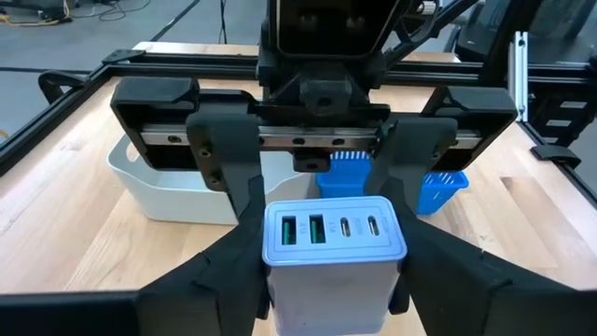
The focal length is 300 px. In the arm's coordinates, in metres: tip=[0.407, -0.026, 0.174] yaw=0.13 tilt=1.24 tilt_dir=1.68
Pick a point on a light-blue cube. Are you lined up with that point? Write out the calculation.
Light-blue cube: pixel (335, 237)
Spot straight below the gripper: (328, 223)
Error right in the image ≈ 0.000 m
Error up in the image ≈ -0.012 m
Image right, in the arm's axes = (cos(yaw), sin(yaw)) = (cos(0.13), sin(0.13)) = (0.992, 0.130)
Image up, in the arm's axes = (-sin(yaw), cos(yaw)) = (-0.130, 0.992)
Move = error right * image right + error up * image up = 0.000 * (0.992, 0.130) + (-0.012) * (-0.130, 0.992) = (0.002, -0.012) m
Target = tip + move = (0.407, -0.026) + (0.002, -0.012) = (0.409, -0.038) m
Length of the move = sqrt(0.002^2 + (-0.012)^2) = 0.012 m
Lined up (within 0.02 m)? 0.012 < 0.02, so yes
